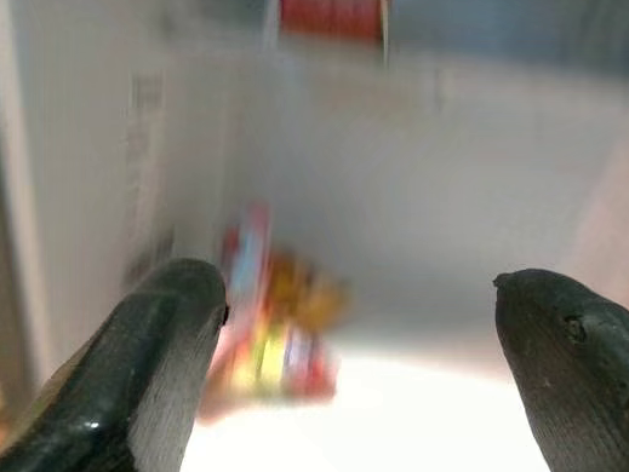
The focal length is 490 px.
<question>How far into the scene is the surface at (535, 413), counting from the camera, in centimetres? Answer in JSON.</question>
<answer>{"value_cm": 8}</answer>
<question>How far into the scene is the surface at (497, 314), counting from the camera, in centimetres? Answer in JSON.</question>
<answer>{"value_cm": 10}</answer>
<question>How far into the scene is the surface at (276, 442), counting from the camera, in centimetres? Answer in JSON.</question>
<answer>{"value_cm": 27}</answer>
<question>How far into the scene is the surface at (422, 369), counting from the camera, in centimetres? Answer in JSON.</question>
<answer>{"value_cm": 33}</answer>
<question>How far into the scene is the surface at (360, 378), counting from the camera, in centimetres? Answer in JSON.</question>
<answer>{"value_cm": 32}</answer>
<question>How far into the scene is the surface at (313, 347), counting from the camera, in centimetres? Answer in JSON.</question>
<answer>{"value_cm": 30}</answer>
